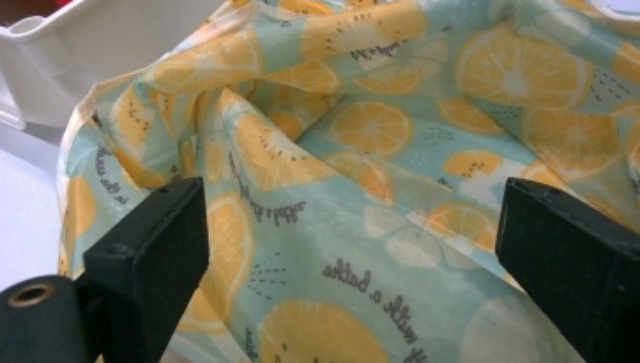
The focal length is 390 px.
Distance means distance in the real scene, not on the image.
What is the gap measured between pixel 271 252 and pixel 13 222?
7.46 inches

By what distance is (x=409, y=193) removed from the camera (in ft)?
0.618

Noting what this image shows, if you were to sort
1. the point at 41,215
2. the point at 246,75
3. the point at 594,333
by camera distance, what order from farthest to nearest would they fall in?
the point at 41,215, the point at 246,75, the point at 594,333

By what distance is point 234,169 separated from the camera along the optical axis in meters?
0.139

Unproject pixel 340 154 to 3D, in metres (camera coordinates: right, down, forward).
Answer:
(0.011, -0.015, 0.210)

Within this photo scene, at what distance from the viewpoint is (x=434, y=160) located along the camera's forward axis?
202 millimetres

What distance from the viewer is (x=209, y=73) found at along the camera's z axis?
15.5 centimetres

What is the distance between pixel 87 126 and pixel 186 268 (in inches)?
3.90

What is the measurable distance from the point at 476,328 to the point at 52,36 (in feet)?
0.750

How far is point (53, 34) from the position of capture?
0.193 m

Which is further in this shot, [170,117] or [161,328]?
[170,117]

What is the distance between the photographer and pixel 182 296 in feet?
0.272

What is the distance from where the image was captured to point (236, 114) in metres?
0.142

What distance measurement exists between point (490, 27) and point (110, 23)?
0.205 m

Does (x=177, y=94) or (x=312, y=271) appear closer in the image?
(x=312, y=271)

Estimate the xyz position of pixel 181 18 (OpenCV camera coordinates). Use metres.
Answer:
(-0.098, -0.115, 0.268)

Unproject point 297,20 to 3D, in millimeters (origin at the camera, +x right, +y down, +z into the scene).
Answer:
(-9, -63, 149)

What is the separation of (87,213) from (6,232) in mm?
152

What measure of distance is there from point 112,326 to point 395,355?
0.064 meters

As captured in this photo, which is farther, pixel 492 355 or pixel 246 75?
pixel 246 75

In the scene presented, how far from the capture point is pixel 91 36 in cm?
21.2

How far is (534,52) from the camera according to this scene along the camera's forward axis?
0.524 ft

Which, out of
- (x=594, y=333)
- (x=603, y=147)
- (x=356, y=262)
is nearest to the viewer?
(x=594, y=333)
